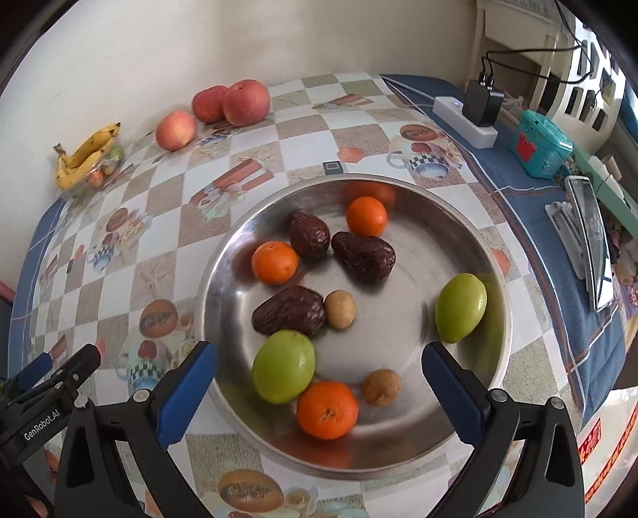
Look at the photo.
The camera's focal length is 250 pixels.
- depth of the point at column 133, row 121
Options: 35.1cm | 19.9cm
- 35.1cm
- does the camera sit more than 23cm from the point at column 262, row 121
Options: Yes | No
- Yes
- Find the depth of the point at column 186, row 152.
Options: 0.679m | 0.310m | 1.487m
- 0.310m
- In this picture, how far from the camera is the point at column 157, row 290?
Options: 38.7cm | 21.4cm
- 21.4cm
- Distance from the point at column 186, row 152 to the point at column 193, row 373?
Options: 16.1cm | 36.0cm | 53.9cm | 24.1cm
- 36.0cm
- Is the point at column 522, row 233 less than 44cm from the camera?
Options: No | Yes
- Yes
